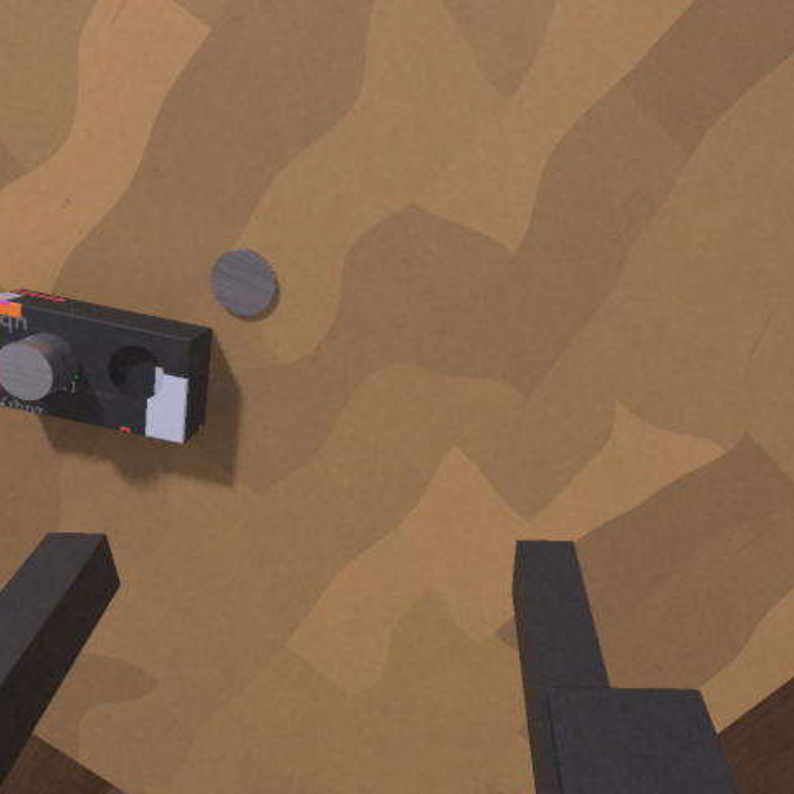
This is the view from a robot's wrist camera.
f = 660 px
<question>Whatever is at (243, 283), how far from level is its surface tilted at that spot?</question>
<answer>0°</answer>
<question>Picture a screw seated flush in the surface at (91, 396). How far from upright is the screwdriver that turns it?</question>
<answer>0°</answer>
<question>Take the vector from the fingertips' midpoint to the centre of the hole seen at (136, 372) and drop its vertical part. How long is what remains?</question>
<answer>8.8cm</answer>
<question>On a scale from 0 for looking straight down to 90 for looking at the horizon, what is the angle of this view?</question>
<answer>20°</answer>
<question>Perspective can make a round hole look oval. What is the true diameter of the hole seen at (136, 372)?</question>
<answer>1.9cm</answer>
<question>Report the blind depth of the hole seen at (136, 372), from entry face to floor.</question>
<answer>0.5cm</answer>
